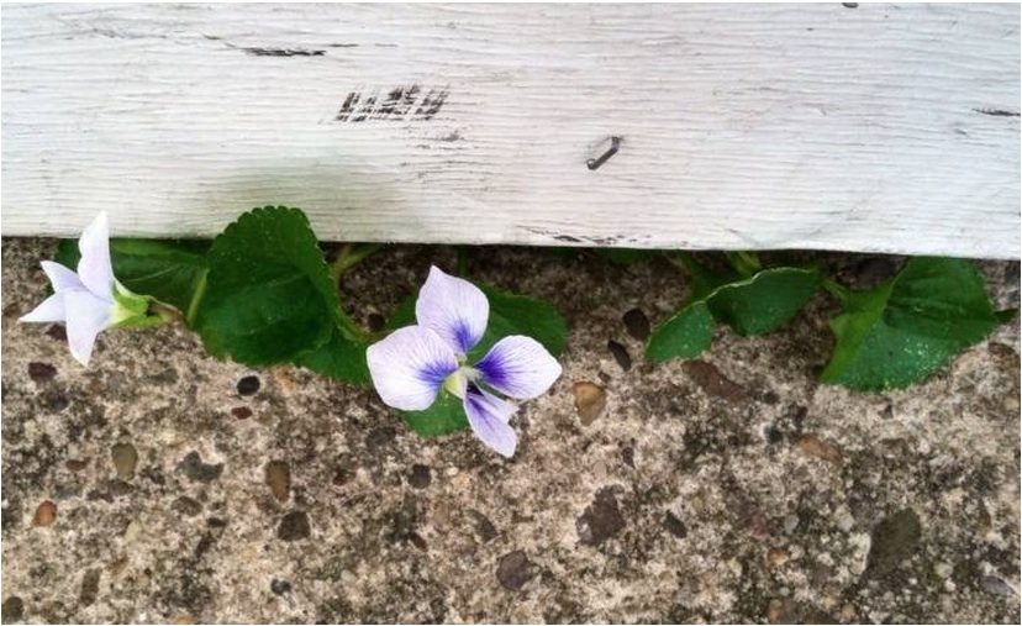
Who's farther from the camera here, the white and purple flower located at (447, 366) or the brown pebble located at (714, 380)?
Answer:
the brown pebble
How far apart are the heart-shaped leaf located at (910, 325) and the brown pebble located at (714, 380) in real space, point to point? A rough figure will do.
Answer:
Approximately 0.04 m.
